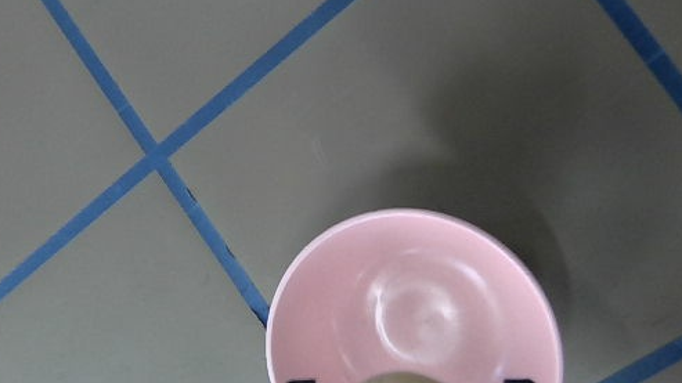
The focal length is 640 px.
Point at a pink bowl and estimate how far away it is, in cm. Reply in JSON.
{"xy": [403, 289], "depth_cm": 34.0}
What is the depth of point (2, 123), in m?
0.402
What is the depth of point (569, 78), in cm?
31.6
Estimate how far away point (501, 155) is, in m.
0.328
